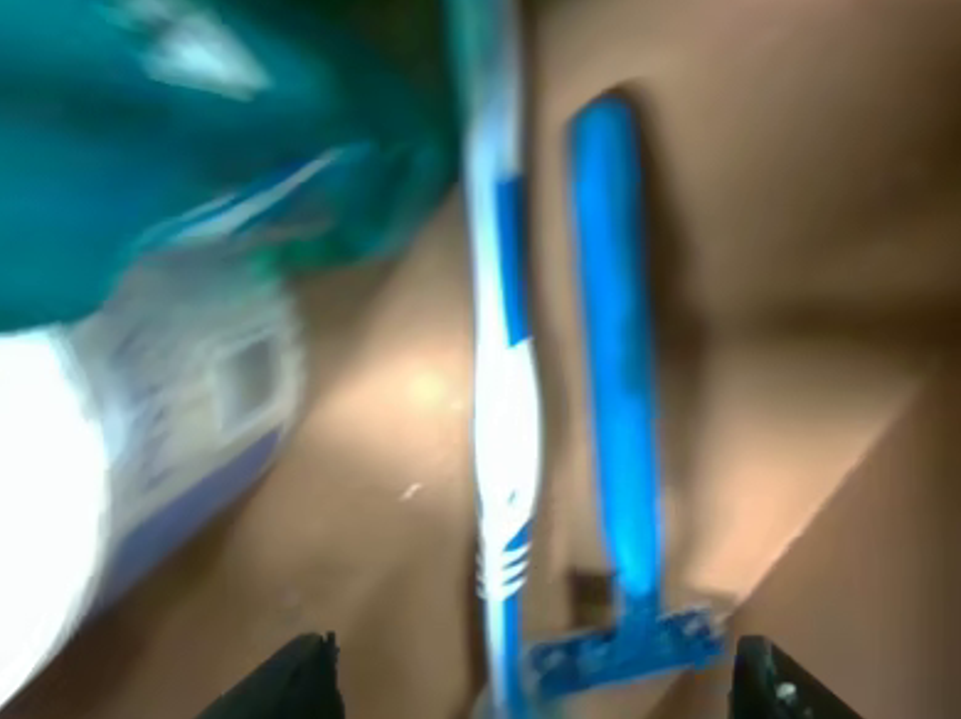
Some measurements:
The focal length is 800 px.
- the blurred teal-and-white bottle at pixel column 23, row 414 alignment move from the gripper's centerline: 61 millimetres left; 27 millimetres up
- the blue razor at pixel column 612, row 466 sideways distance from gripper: 16 millimetres right
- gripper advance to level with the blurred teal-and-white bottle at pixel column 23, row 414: 14 millimetres
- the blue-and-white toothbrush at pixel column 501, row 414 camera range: 165 millimetres
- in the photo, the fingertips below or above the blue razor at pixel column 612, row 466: below
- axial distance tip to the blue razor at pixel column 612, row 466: 71 millimetres
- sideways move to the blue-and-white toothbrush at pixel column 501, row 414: 7 millimetres left
